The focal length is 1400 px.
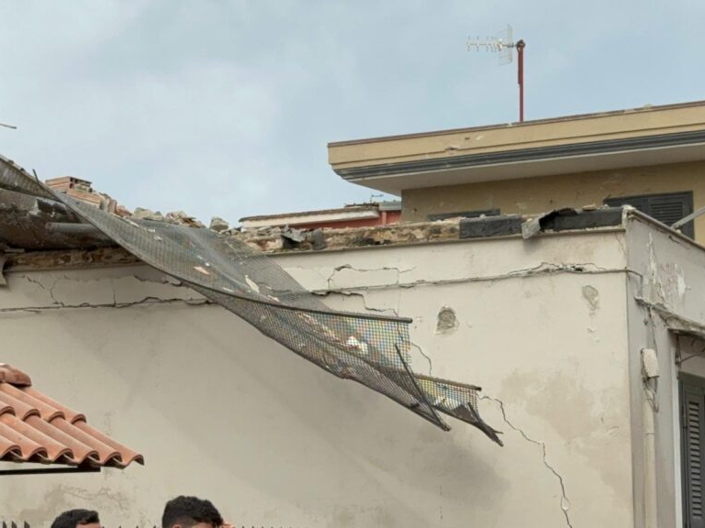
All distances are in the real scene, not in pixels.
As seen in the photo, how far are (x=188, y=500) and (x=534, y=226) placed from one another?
3.85 metres

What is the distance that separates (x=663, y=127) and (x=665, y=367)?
27.7 ft

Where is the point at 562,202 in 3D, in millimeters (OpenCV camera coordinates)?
(2799, -827, 18776)

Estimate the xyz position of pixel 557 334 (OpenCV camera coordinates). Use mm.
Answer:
(1351, 462, 9263)

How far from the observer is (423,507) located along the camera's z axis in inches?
368

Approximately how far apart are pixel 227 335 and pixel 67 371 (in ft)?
4.25

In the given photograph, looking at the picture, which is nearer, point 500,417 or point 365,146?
point 500,417

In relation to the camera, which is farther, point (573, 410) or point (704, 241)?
point (704, 241)

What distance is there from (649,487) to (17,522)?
4478mm

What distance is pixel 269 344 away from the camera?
9815 millimetres

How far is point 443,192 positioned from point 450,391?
10.9 m

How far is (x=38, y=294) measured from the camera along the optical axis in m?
10.4

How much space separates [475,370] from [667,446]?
146 centimetres

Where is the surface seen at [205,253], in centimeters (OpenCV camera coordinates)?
(-98, -7, 933)

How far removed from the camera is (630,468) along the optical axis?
8.92m

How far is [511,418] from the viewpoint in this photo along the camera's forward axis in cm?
928

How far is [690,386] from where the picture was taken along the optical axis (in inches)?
412

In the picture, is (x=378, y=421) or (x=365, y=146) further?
(x=365, y=146)

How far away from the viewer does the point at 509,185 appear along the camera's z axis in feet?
62.8

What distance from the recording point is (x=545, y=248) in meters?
9.40

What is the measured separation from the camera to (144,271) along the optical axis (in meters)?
10.2
